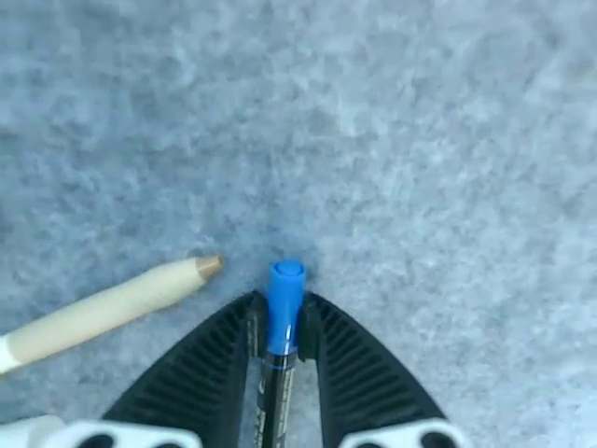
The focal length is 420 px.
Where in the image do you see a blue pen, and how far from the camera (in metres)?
[286,290], 0.109 metres

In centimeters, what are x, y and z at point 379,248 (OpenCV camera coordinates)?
(1.9, 0.6, 11.3)

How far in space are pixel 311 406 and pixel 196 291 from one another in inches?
2.32

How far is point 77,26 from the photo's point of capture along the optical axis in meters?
0.086

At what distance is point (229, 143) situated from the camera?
98mm

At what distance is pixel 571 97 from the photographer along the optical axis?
0.093 meters

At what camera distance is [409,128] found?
0.317ft

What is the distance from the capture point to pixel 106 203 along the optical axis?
106 mm

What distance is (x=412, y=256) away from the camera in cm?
11.4

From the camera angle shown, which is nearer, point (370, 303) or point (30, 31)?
point (30, 31)

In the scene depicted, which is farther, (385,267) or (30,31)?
(385,267)

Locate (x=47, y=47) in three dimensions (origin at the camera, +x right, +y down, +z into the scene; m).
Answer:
(-0.055, -0.037, 0.088)

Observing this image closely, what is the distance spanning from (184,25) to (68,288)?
0.263ft

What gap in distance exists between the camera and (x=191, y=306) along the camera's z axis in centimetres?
12.3

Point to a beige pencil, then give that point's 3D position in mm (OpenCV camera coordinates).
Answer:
(113, 309), at (-52, 23, 113)

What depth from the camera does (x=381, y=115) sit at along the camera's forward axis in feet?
0.312

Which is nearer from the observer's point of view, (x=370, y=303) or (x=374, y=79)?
(x=374, y=79)

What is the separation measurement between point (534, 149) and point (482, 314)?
0.165 feet

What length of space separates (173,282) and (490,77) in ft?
0.293
